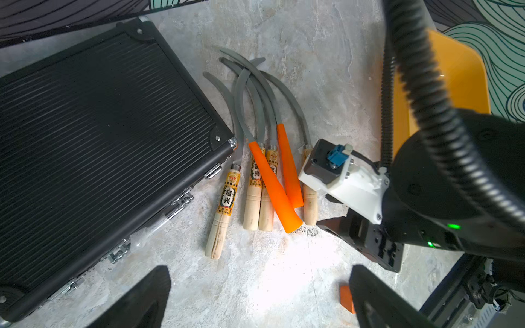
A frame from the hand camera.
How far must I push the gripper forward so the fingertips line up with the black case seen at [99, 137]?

5.6 in

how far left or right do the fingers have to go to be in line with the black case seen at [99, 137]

7.2 in to the left

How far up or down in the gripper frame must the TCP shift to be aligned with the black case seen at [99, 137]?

0.8 in up

